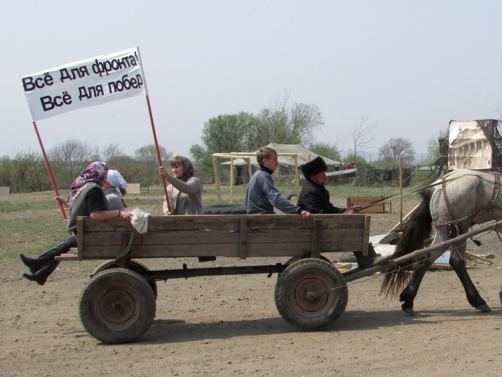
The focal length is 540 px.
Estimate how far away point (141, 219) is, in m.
5.090
